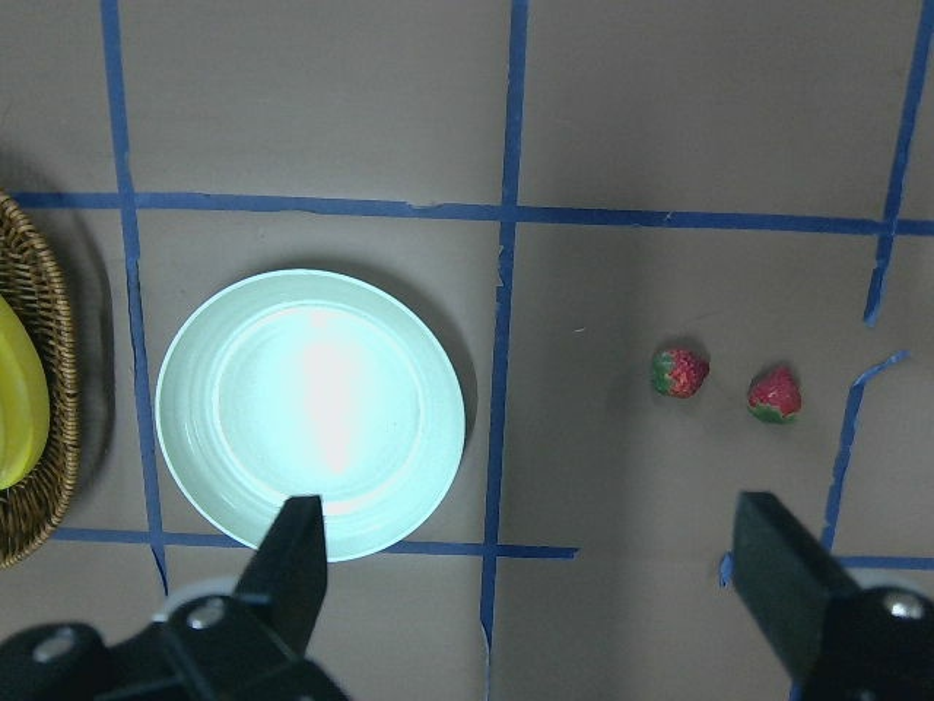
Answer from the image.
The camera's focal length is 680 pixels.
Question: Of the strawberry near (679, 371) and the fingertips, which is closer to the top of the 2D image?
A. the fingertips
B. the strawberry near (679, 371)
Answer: B.

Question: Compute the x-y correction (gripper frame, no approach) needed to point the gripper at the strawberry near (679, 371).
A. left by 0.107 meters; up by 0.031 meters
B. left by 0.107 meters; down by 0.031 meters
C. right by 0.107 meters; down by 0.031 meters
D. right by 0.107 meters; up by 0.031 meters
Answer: C.

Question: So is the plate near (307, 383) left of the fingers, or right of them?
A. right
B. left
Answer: B.

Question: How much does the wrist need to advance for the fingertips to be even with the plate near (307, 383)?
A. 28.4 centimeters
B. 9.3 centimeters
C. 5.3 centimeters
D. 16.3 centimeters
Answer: A.

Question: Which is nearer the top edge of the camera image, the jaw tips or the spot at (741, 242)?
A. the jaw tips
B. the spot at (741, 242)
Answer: B.

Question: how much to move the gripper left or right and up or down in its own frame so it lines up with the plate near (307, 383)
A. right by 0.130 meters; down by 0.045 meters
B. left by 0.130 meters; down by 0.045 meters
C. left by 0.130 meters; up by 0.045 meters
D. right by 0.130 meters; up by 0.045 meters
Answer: B.

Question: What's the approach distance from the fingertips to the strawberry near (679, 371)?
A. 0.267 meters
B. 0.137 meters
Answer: A.

